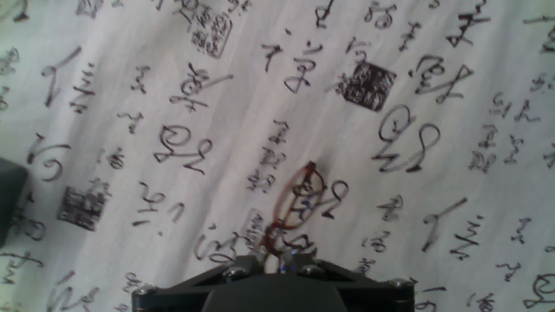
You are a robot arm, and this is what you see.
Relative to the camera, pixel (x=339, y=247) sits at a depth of 29.8 centimeters.
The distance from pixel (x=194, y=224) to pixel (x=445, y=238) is 18.9 centimeters.
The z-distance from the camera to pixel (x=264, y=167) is 29.0 centimeters.
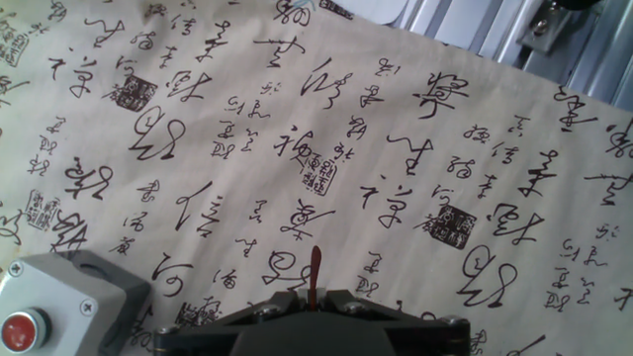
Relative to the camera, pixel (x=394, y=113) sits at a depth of 38.2 centimeters.
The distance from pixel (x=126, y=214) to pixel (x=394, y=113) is 24.9 centimeters.
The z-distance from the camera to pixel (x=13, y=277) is 31.2 centimeters.
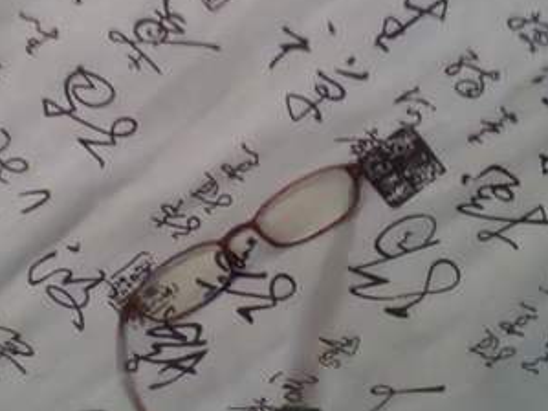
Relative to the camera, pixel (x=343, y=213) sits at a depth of 38.5 centimeters.
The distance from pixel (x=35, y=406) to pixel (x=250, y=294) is 12.0 centimeters.
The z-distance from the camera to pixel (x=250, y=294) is 39.2 centimeters.
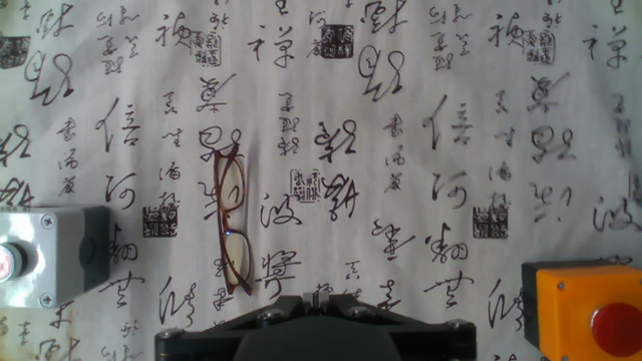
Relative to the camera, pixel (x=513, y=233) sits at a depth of 41.6 centimeters.
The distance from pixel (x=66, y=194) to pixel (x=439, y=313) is 36.1 centimeters.
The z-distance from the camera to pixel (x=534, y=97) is 41.5 centimeters.
